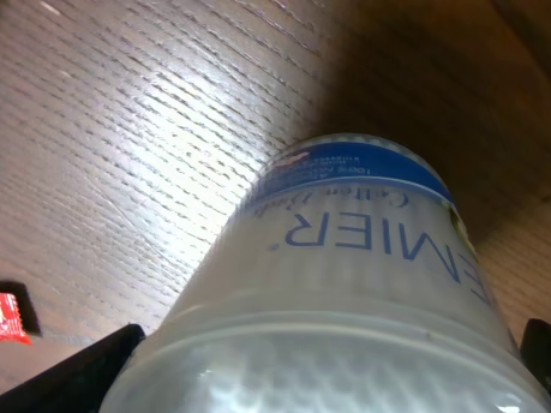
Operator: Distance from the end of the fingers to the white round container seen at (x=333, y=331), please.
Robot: 4.1 cm
